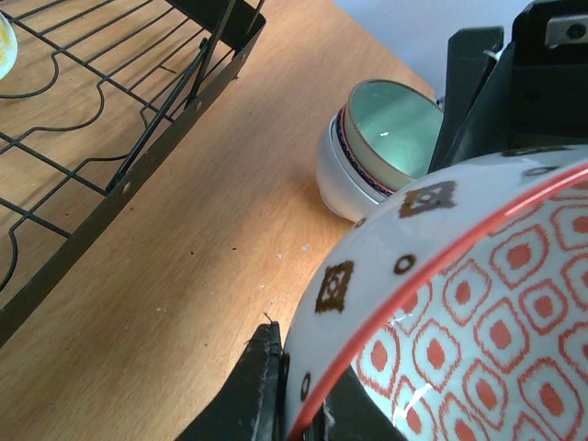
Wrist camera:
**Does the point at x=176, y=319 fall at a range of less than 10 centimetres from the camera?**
No

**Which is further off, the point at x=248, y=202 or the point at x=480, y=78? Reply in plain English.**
Out of the point at x=248, y=202 and the point at x=480, y=78, the one further from the camera is the point at x=248, y=202.

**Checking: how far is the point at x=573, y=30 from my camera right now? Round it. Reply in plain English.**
Measured from the camera, the point at x=573, y=30 is 14 centimetres away.

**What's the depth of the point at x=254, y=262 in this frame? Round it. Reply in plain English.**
Relative to the camera, the point at x=254, y=262 sits at a depth of 28 centimetres.

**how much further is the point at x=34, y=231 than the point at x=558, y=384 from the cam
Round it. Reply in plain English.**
The depth offset of the point at x=34, y=231 relative to the point at x=558, y=384 is 10 centimetres.

